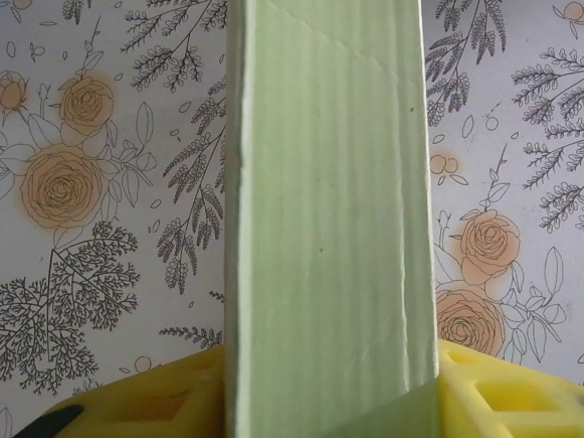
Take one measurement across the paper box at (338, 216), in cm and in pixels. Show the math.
Physical size ~ 3.7 cm
Edges: (227, 216), (427, 216)
Size in pixels = 427 - 227 = 200 px
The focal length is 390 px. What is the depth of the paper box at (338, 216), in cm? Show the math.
Depth = focal length * physical size / size in pixels = 390 * 3.7 / 200 = 7.2 cm
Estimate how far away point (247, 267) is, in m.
0.069
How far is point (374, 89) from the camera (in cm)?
7.7
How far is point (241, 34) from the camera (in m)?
0.075
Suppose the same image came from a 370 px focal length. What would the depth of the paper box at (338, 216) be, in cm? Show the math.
Depth = focal length * physical size / size in pixels = 370 * 3.7 / 200 = 6.8 cm
